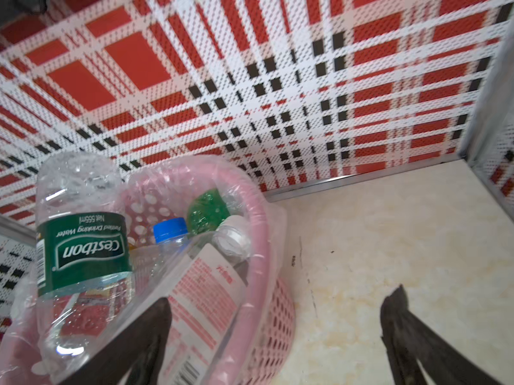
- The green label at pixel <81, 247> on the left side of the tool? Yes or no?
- yes
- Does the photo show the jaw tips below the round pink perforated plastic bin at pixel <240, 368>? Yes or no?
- No.
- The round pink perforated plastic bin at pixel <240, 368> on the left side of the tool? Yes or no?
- yes
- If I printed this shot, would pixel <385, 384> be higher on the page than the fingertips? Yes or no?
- No.
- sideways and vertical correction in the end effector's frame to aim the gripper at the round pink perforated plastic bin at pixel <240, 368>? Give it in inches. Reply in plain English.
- The sideways and vertical offset from the gripper's axis to the round pink perforated plastic bin at pixel <240, 368> is 0.8 in to the left and 2.7 in down.
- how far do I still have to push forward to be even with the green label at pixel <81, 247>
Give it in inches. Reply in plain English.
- For the fingertips to be even with the green label at pixel <81, 247>, the arm must advance 2.9 in.
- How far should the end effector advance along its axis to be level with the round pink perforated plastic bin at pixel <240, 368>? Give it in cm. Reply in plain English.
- The approach-axis offset between the TCP and the round pink perforated plastic bin at pixel <240, 368> is 1.3 cm.
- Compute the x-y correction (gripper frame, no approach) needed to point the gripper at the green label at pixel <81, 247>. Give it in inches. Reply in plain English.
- The sideways and vertical offset from the gripper's axis to the green label at pixel <81, 247> is 6.1 in to the left and 1.1 in down.
